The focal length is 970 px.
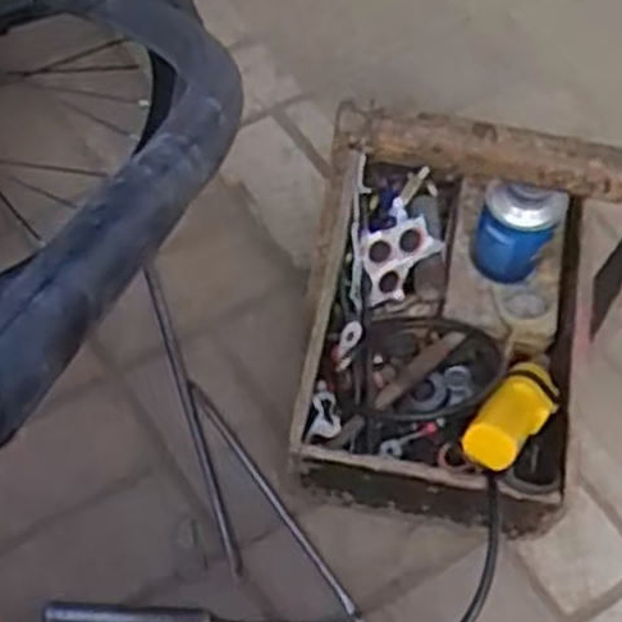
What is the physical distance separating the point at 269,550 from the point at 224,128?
1.368 ft

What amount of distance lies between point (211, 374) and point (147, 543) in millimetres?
177

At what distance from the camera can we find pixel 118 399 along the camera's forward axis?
0.874 m

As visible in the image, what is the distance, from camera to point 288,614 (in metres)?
0.764

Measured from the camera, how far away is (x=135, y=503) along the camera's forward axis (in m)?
0.805

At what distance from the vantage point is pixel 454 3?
3.797 feet

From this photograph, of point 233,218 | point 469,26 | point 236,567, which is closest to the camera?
point 236,567

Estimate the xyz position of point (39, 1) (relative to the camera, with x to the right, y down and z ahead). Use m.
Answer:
(-0.220, -0.247, 0.795)

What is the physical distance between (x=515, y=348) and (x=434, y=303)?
0.080m

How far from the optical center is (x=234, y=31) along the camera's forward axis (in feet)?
3.830

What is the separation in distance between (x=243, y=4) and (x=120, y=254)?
0.901 metres

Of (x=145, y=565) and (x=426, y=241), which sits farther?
(x=426, y=241)

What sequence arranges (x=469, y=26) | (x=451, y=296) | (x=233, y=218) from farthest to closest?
(x=469, y=26), (x=233, y=218), (x=451, y=296)

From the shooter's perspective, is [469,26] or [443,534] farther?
[469,26]

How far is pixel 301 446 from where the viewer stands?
75.3 centimetres

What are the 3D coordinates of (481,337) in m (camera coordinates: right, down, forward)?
(0.150, 0.025, 0.872)

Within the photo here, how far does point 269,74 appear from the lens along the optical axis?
1.108 meters

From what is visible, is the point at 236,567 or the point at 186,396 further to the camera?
the point at 186,396

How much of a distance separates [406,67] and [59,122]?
42.9 cm

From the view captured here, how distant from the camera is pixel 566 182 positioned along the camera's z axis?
0.691 meters

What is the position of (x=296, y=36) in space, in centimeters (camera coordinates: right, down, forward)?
(-1.9, -30.9, 114.1)

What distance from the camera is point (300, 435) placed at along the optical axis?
0.751 meters

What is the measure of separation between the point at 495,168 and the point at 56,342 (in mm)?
418
